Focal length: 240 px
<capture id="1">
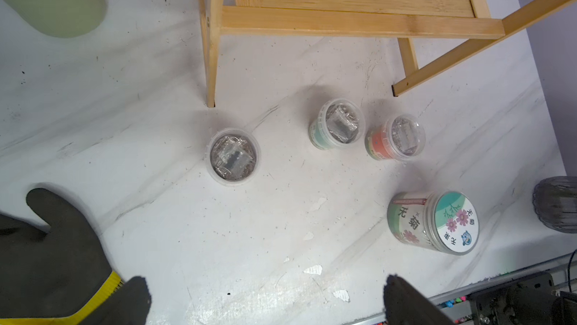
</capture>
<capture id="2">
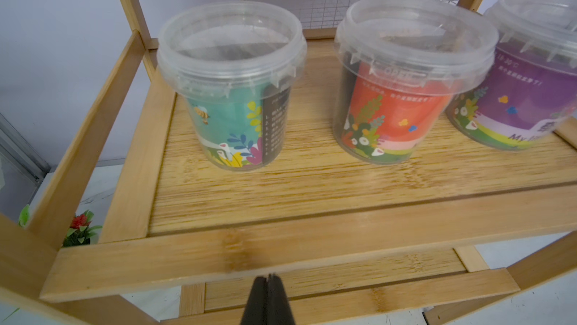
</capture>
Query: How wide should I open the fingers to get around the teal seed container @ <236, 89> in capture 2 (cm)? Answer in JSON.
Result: {"answer_cm": 6.0}
